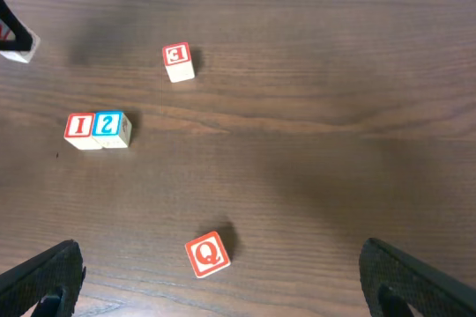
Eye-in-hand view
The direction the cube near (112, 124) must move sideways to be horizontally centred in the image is right.
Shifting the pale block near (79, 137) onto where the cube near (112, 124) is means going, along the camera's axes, 3.3 cm to the right, 1.4 cm up and 0.2 cm forward.
